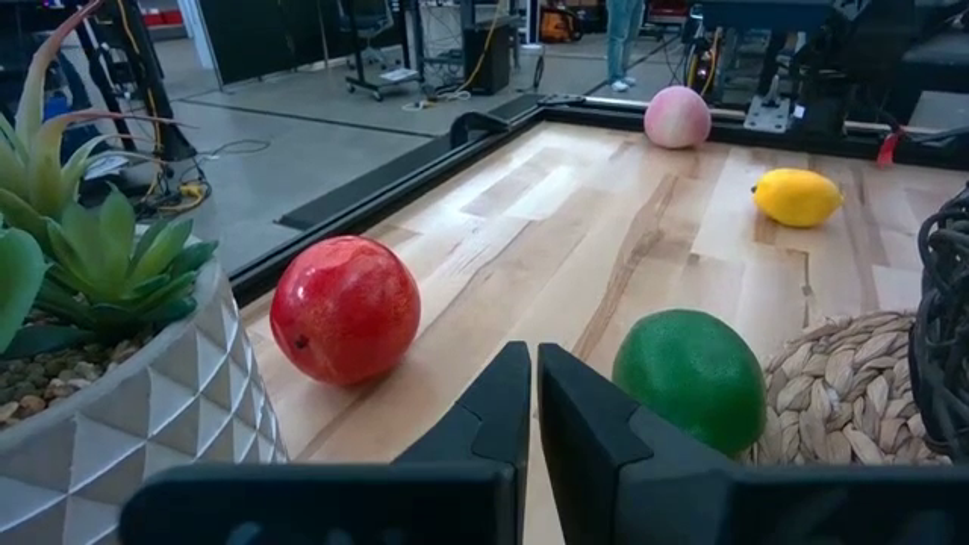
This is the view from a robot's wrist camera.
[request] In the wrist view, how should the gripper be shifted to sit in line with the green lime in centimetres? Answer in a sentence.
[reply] Shift 7.3 cm to the right and 5.2 cm down.
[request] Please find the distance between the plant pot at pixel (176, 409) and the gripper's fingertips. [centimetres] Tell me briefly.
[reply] Roughly 12.0 cm.
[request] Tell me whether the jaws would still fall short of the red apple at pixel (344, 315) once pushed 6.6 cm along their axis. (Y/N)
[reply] Y
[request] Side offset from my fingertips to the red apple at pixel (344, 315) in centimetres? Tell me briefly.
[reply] Looks like 8.4 cm to the left.
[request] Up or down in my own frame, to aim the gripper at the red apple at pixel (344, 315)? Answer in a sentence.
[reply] In the gripper frame, pointing straight at the red apple at pixel (344, 315) requires the gripper to move down.
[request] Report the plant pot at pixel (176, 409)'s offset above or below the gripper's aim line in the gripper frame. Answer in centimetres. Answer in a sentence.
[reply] In the end effector's frame, the vertical correction needed to align with the plant pot at pixel (176, 409) is 3.6 cm down.
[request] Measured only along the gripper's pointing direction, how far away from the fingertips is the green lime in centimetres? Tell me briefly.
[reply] Roughly 8.7 cm ahead of the tips.
